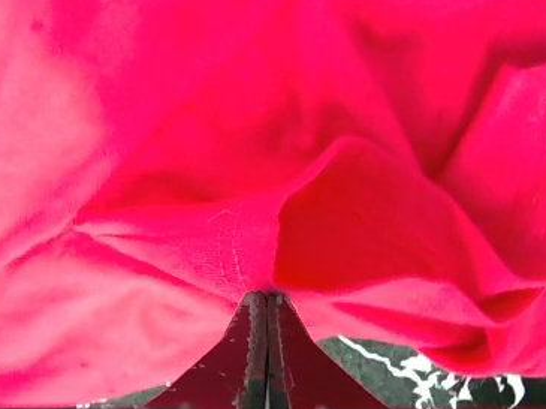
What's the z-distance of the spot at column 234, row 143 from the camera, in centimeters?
Roughly 21 cm.
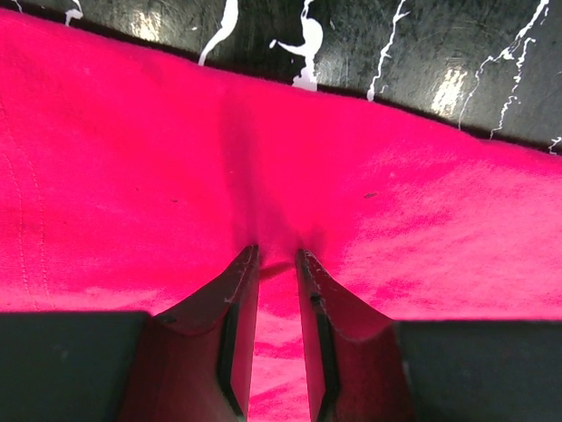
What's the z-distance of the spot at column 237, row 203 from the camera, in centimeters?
Roughly 14 cm.
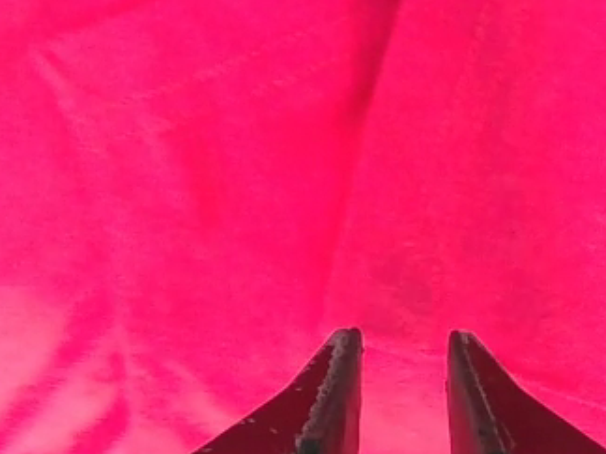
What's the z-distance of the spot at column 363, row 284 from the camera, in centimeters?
Roughly 16 cm.
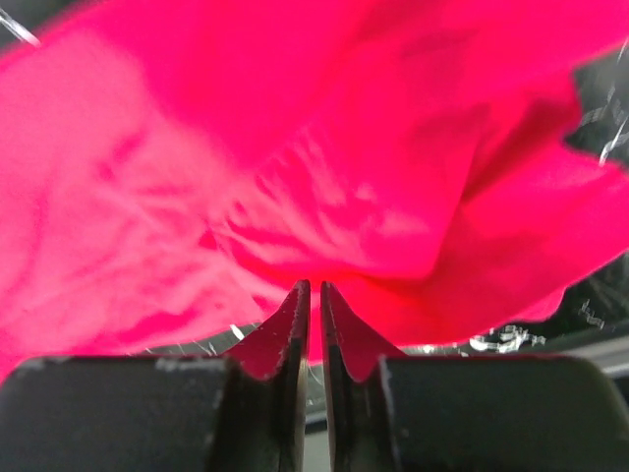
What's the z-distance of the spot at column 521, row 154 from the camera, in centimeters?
Roughly 15 cm.
